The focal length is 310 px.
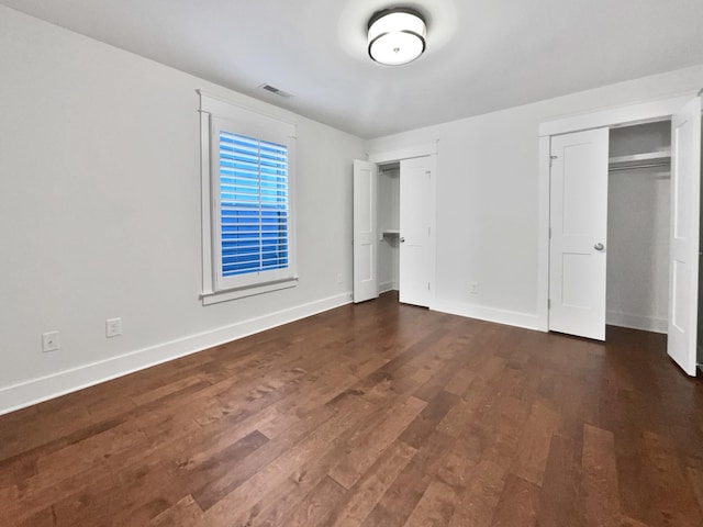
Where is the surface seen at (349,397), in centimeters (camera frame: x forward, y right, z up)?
(211, -1, -93)

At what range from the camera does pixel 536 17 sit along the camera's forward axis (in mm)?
2000

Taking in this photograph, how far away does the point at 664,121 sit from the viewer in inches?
120

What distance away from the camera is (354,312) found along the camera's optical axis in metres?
4.24

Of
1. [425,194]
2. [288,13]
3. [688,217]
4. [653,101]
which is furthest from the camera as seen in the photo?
[425,194]

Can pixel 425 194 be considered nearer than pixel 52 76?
No

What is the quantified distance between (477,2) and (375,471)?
270 centimetres

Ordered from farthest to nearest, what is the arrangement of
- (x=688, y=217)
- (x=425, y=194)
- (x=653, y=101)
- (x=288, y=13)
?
1. (x=425, y=194)
2. (x=653, y=101)
3. (x=688, y=217)
4. (x=288, y=13)

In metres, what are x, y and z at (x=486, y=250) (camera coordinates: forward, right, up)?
(3.80, 1.68, 0.16)

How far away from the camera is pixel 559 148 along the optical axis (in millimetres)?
3234

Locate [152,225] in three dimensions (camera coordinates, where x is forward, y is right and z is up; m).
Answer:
(2.62, -1.71, 0.33)

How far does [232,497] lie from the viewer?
1.32 meters

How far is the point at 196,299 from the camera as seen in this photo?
2939mm

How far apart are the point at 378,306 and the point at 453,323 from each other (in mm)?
1183

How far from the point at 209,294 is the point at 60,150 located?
60.6 inches

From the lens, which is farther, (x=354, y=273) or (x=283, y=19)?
(x=354, y=273)

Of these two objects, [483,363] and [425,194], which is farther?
[425,194]

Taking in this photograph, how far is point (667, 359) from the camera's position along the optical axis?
2.66 metres

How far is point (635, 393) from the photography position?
213cm

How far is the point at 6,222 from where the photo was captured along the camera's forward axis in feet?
6.45

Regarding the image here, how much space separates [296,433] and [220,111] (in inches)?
115

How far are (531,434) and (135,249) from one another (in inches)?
123

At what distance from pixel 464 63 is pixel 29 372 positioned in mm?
3992
